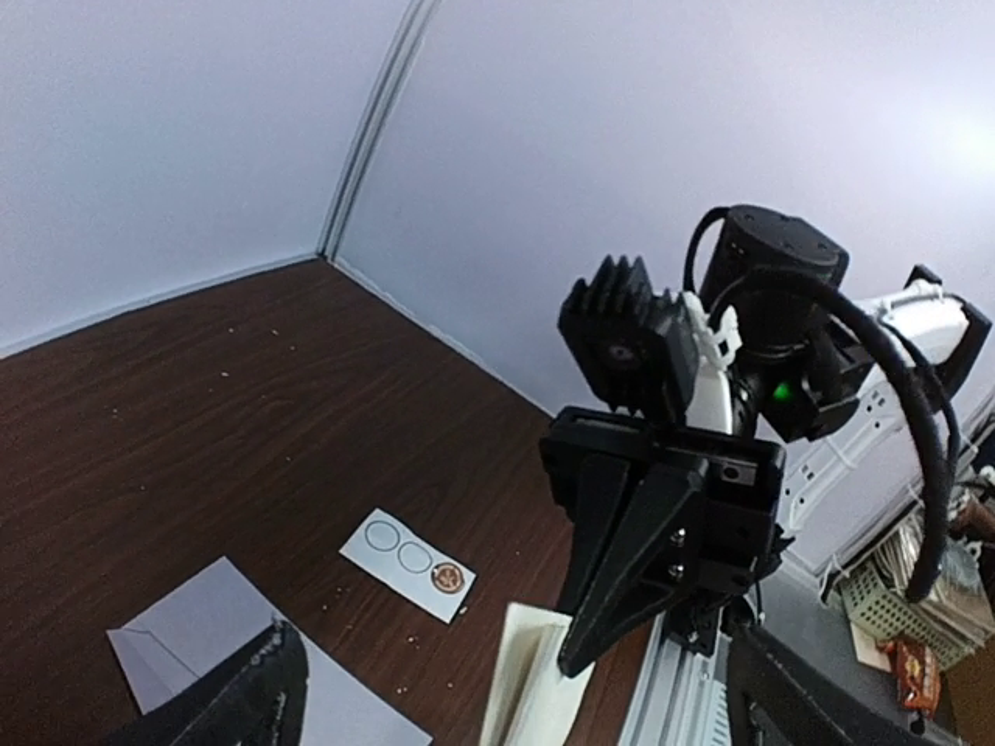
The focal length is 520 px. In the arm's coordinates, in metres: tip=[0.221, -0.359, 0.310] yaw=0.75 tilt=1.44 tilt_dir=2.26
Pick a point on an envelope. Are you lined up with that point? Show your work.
Envelope: pixel (215, 613)
Where the gripper would land if lowered vertically: below the picture
Gap right in the picture ≈ -0.114 m
Gap up in the picture ≈ 0.133 m
Picture right, in the arm's axes = (cos(yaw), sin(yaw)) = (cos(0.75), sin(0.75)) = (0.732, 0.682)
Picture up, in the arm's axes = (-sin(yaw), cos(yaw)) = (-0.682, 0.732)
Move = gap right × picture right + gap up × picture up = -0.114 × (0.732, 0.682) + 0.133 × (-0.682, 0.732) = (-0.174, 0.020) m
New position = tip + move = (0.221, -0.359) + (-0.174, 0.020) = (0.047, -0.339) m
Distance to move = √((-0.174)² + 0.020²) = 0.175 m
Lined up (within 0.02 m)? 0.175 ≥ 0.02, so no
